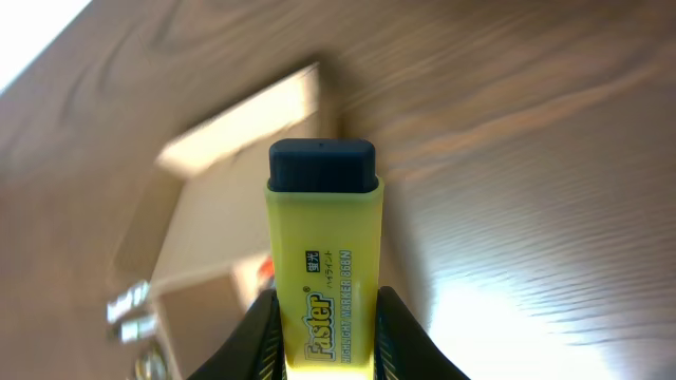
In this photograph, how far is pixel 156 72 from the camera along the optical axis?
1.292ft

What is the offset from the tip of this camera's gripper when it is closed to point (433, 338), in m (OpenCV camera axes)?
(0.088, 0.099, 0.210)

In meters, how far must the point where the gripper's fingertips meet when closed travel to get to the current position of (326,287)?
0.022

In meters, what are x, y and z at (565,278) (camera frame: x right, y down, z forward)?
(0.176, 0.069, 0.260)

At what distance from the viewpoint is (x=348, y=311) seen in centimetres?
8.0

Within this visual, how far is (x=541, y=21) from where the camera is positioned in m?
0.246

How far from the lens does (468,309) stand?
0.291 metres

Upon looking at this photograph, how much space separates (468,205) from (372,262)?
0.228 metres

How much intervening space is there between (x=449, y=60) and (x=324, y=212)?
24.7 cm

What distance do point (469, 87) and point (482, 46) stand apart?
3.1 centimetres

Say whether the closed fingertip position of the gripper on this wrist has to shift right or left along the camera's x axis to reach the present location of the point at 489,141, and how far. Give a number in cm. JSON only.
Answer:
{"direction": "right", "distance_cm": 12.2}

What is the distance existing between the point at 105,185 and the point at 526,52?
0.500 m

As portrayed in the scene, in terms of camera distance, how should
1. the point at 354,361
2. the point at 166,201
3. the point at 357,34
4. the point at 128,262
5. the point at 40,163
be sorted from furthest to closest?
the point at 40,163 > the point at 128,262 > the point at 166,201 > the point at 357,34 > the point at 354,361

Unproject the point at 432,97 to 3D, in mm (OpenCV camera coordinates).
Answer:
(80, -75, 281)

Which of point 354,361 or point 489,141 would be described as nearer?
point 354,361

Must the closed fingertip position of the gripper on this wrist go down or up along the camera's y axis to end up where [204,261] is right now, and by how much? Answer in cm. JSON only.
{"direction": "down", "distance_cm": 2.3}

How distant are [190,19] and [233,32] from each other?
0.060 meters

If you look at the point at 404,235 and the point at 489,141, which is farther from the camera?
the point at 404,235

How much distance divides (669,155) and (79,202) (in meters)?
0.637

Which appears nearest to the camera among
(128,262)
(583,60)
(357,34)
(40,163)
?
(583,60)

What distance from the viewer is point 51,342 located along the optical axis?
21.65 inches

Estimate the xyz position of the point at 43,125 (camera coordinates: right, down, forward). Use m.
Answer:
(-0.420, -0.092, 0.489)

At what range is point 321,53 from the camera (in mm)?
313

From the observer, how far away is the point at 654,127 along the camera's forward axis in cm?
22.9

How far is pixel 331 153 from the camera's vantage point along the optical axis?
0.223ft

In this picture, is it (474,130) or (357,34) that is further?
(357,34)

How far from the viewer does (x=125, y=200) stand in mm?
441
